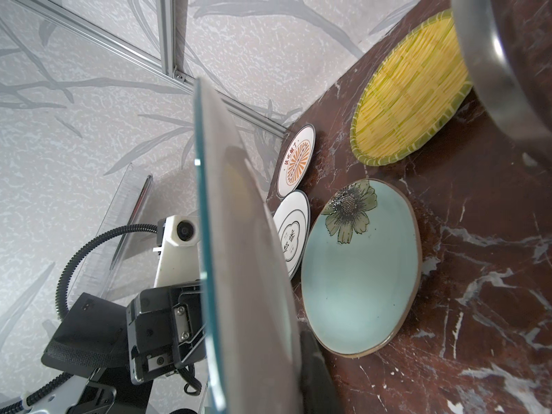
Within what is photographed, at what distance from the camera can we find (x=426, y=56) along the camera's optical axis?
0.282 m

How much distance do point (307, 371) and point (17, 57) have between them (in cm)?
94.4

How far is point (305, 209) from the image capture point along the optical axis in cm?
44.6

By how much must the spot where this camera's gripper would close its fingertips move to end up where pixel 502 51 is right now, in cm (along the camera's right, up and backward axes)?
(7.6, 10.1, 1.6)

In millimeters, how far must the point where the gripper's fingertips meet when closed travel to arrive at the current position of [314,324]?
239

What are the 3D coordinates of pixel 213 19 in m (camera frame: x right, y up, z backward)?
(-0.139, 0.393, -0.529)

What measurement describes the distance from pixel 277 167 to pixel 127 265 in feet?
1.654

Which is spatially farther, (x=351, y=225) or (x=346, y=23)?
(x=346, y=23)

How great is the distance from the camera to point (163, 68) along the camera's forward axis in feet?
2.247

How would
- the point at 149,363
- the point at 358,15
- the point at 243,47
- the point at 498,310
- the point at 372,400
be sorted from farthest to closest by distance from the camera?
the point at 243,47 → the point at 358,15 → the point at 372,400 → the point at 149,363 → the point at 498,310

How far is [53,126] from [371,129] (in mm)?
780

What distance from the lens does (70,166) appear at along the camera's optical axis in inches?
24.84

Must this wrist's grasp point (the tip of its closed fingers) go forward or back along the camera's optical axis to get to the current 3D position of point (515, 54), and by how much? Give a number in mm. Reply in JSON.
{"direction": "back", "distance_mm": 17}

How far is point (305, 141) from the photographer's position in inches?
22.66

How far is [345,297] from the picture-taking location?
0.947 ft

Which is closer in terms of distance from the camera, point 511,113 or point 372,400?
point 511,113

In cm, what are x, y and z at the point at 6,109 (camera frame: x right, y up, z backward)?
(-66.4, 22.5, -59.3)

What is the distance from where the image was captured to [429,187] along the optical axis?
0.781 ft

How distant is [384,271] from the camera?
0.806 feet

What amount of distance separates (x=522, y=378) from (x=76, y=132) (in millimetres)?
900

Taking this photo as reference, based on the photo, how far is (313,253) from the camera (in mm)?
371

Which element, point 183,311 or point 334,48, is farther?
point 334,48

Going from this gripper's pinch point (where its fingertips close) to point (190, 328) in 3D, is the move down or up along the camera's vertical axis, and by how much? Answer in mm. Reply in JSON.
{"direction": "down", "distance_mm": 50}

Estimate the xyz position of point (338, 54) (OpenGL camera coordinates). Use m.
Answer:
(0.139, 0.316, -0.515)

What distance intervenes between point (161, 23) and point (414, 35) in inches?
21.07

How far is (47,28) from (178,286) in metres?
0.836

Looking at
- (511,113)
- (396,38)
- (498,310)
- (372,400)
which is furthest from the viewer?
(396,38)
